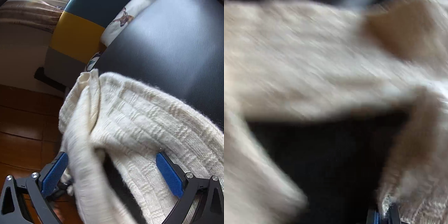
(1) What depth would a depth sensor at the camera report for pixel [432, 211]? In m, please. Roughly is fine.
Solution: The camera is 0.11 metres from pixel [432, 211].
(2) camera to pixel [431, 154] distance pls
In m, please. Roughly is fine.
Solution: Somewhere near 0.12 metres.
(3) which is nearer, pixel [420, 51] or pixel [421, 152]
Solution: I'd say pixel [421, 152].
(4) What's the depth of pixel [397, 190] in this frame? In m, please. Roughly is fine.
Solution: The camera is 0.11 metres from pixel [397, 190].
